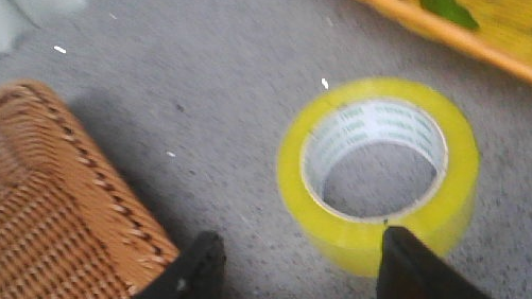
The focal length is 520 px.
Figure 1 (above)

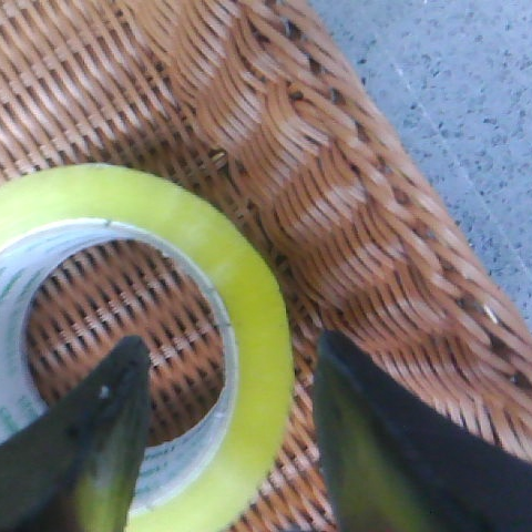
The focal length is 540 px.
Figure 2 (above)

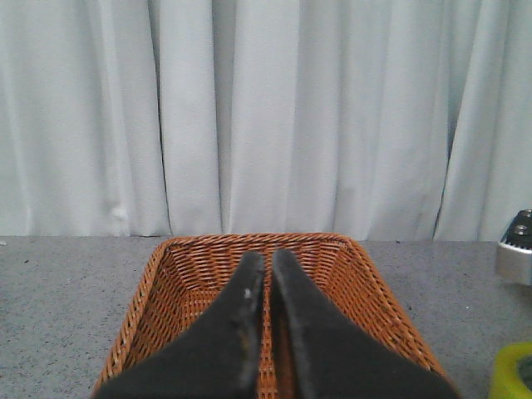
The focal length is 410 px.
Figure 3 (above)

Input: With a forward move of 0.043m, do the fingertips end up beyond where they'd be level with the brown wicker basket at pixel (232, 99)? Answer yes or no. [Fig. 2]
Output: no
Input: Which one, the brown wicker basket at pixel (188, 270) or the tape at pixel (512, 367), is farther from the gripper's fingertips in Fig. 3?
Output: the brown wicker basket
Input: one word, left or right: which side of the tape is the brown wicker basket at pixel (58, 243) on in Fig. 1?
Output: left
